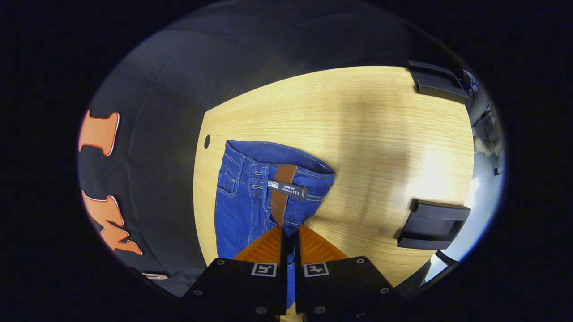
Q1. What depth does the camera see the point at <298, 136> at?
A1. Close to 7.7 inches.

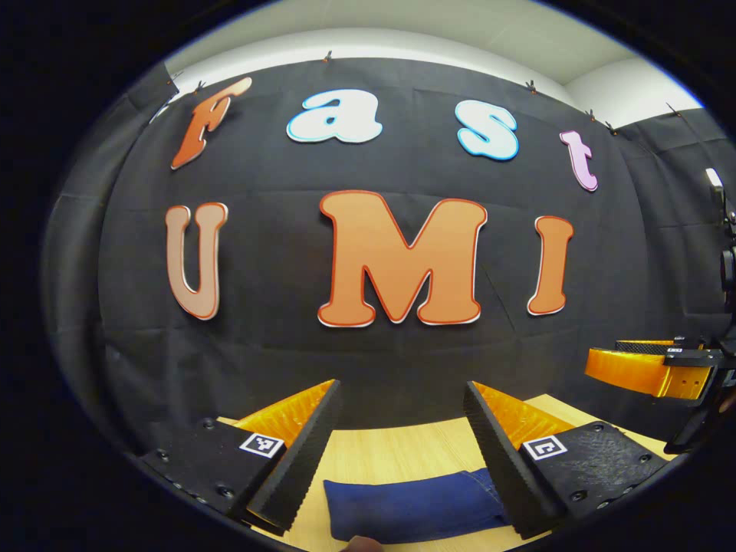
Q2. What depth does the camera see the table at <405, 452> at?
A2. Close to 18.9 inches.

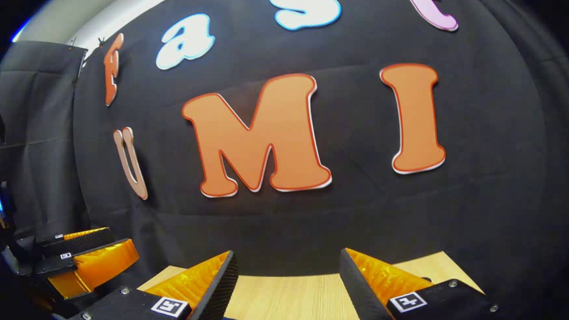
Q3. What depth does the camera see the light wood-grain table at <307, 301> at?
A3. Close to 17.2 inches.

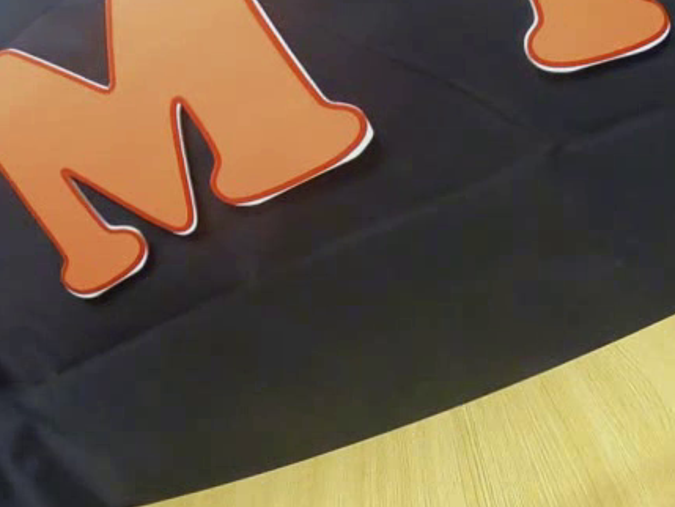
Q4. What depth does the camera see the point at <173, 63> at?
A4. Close to 14.9 inches.

